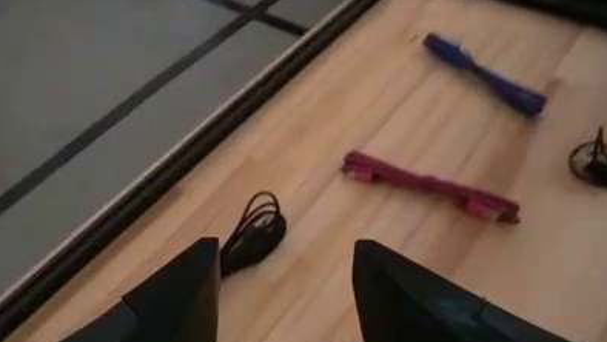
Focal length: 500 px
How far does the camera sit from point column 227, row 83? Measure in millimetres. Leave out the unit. 2074
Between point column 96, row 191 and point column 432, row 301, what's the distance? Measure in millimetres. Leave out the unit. 1810
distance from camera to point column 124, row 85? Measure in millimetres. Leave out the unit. 2089
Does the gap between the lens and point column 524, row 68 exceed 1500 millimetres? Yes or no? No.
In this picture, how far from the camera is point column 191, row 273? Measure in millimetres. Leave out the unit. 83
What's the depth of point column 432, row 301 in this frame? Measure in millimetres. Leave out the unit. 77
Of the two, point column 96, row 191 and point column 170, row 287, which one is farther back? point column 96, row 191
